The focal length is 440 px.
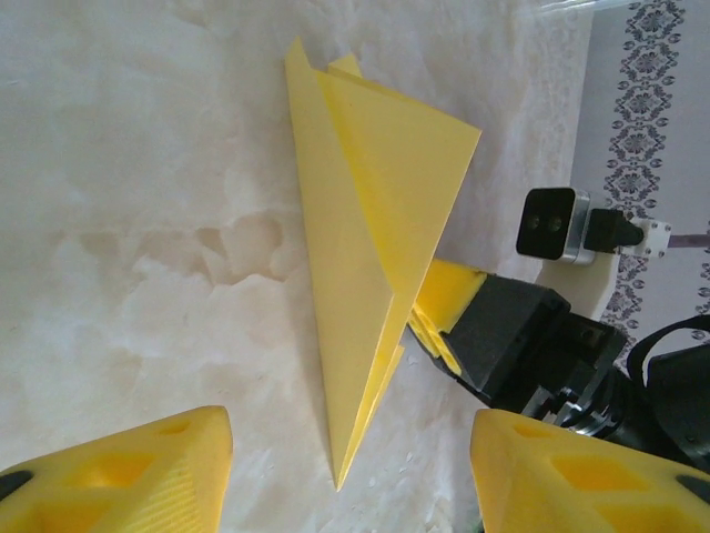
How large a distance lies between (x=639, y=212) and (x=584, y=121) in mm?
168

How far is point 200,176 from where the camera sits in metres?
0.14

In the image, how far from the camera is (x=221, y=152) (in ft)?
0.49

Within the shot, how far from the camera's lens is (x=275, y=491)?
0.635 ft

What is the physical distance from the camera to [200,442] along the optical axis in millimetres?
77

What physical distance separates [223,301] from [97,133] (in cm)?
6.8

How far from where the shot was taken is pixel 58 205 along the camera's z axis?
112 millimetres

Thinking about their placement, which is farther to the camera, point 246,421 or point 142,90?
point 246,421

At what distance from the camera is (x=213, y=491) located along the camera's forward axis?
84 mm

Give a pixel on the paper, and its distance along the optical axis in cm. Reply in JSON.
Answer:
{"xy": [355, 222], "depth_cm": 16.5}

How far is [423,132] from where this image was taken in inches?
6.11

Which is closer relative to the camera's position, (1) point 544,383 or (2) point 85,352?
(2) point 85,352

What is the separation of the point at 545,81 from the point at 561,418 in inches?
15.43

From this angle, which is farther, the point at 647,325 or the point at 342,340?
the point at 647,325

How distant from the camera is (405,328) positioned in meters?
0.27

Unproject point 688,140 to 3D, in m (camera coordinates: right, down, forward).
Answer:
(0.482, -0.183, 0.610)

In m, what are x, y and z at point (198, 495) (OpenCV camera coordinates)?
(-0.026, 0.040, 0.076)

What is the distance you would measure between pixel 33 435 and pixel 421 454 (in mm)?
262
